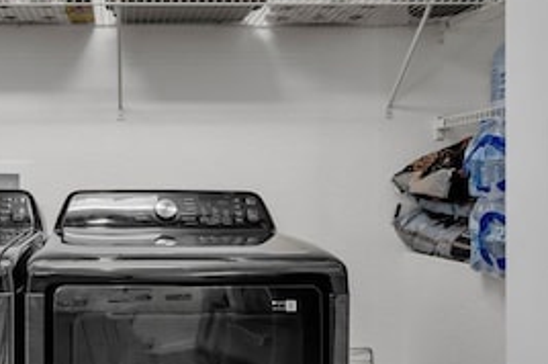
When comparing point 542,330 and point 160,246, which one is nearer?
point 542,330

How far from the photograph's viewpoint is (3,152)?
203 cm

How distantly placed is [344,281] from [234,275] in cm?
23

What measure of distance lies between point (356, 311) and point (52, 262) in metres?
1.30

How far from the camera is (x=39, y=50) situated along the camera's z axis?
6.78 ft

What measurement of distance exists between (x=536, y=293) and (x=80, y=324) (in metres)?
0.82

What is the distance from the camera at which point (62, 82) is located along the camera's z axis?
2086mm

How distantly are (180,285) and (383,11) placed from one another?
4.22ft

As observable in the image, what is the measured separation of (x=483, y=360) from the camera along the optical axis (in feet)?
6.16

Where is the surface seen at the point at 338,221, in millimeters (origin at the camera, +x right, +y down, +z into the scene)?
(205, 142, 2303)

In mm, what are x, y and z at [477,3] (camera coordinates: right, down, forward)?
(589, -539, 2139)

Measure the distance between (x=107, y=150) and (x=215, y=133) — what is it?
38cm

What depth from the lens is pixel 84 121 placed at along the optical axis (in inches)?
82.9

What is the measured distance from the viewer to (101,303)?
127cm

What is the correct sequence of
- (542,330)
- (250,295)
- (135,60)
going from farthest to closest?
(135,60)
(250,295)
(542,330)

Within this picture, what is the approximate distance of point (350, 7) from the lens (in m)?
2.05

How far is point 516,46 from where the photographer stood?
1106 mm

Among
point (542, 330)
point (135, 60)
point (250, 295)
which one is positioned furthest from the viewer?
point (135, 60)

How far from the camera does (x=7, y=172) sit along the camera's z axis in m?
2.02

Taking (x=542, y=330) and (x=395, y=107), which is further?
(x=395, y=107)

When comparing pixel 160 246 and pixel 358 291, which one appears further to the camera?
pixel 358 291

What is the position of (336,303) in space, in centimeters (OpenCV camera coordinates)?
(12, 26, 138)

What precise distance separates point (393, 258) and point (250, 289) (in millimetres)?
1097
